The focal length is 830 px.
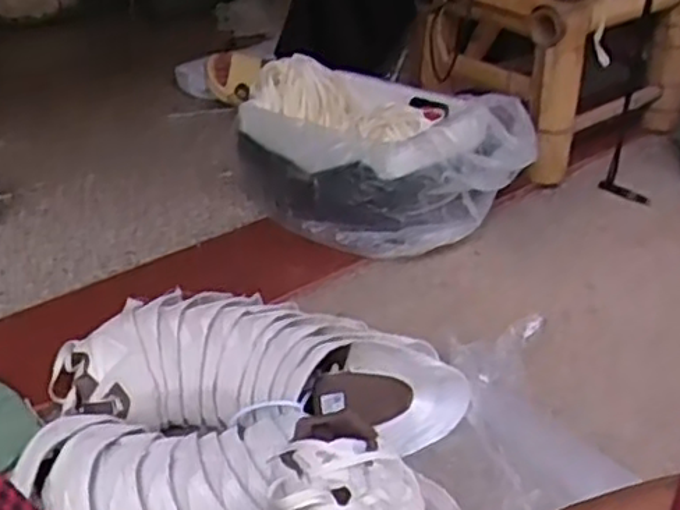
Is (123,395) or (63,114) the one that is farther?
(63,114)

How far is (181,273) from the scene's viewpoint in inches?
47.62

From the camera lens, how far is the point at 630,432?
1075mm

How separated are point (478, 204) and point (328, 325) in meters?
0.398

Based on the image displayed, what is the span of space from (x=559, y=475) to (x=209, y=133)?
1.000 meters

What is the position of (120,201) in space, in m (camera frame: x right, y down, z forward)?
(-0.378, -0.092, 1.420)

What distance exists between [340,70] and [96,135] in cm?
51.7

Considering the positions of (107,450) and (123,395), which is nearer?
(107,450)

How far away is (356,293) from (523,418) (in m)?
0.338

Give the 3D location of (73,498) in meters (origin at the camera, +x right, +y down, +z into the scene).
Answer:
(-0.250, 0.228, 0.770)

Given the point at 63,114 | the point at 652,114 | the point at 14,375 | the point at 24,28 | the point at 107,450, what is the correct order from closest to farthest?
the point at 107,450 < the point at 14,375 < the point at 652,114 < the point at 63,114 < the point at 24,28

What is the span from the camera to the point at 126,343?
885 mm

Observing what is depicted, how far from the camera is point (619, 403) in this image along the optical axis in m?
1.103

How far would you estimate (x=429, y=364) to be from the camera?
0.920m

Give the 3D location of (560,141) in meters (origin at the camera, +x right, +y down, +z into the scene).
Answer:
(0.364, -0.188, 1.386)

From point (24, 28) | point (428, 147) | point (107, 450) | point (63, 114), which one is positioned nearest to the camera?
point (107, 450)

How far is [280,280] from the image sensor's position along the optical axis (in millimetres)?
1191

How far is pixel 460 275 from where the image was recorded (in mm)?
1235

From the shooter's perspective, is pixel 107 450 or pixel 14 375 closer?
pixel 107 450

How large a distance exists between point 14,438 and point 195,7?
1.698 metres

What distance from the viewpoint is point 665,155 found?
4.751 ft

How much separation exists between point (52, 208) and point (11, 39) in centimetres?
94.3

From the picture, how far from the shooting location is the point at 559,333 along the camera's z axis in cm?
113.8
